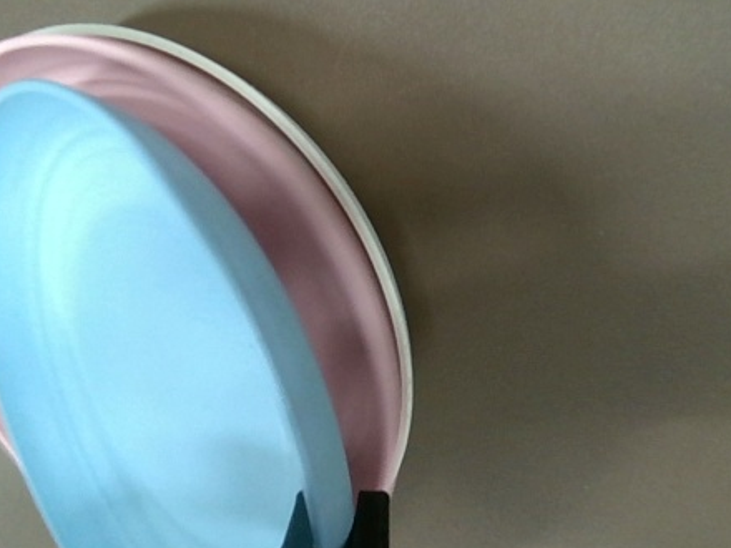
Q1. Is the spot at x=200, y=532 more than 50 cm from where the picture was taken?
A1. No

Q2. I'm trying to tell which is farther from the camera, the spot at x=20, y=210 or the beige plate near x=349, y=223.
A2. spot at x=20, y=210

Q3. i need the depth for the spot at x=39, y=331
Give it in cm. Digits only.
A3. 21.9

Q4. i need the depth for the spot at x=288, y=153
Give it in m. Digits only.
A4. 0.173

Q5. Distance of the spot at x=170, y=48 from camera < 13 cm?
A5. No

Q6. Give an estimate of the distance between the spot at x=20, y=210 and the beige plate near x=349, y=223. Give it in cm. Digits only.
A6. 10.5

